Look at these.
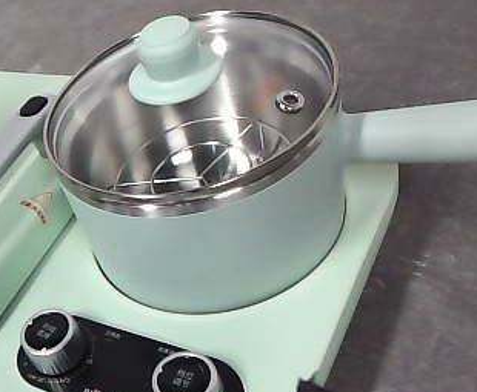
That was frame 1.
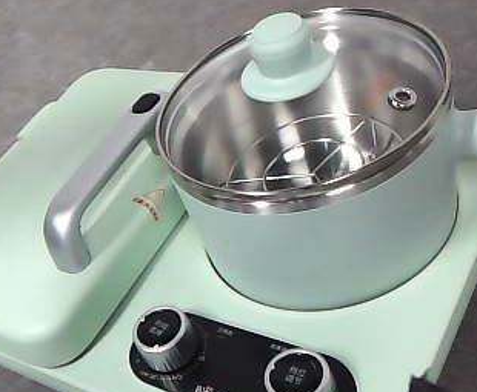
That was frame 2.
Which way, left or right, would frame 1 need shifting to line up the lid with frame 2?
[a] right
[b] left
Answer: [a]
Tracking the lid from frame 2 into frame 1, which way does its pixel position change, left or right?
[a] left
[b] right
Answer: [a]
